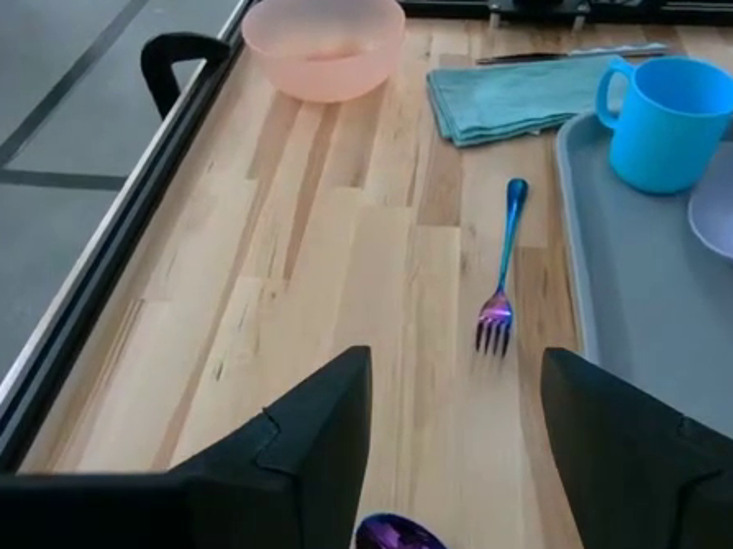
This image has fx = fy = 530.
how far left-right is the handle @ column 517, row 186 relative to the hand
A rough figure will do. 3 inches to the right
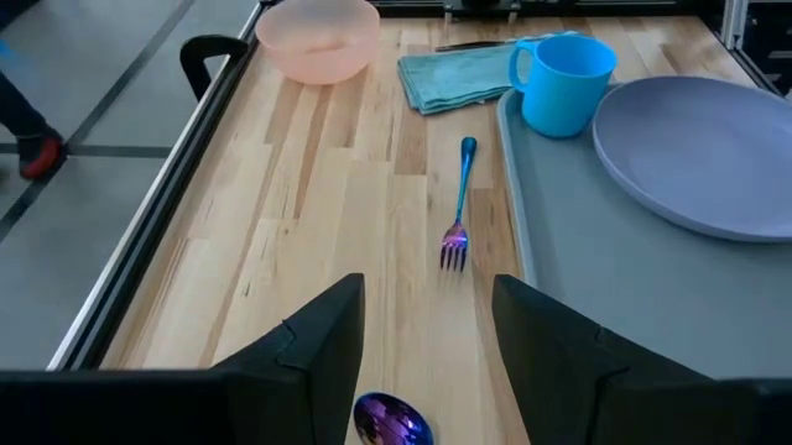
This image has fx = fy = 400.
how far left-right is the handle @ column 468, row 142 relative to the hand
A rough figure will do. 3 inches to the right
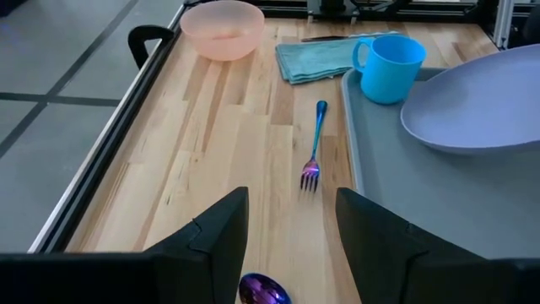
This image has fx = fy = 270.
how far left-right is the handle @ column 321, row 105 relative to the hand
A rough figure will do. 3 inches to the right
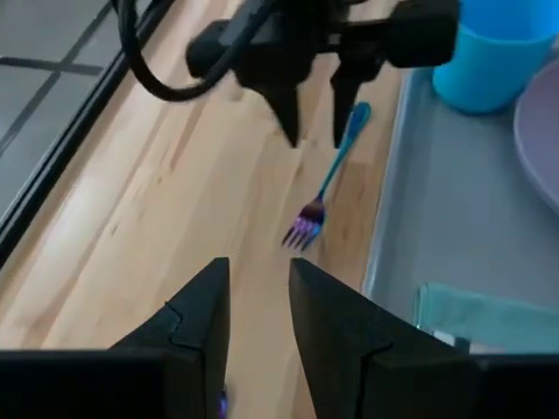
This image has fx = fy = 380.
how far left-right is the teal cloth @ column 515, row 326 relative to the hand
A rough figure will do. 8 inches to the right
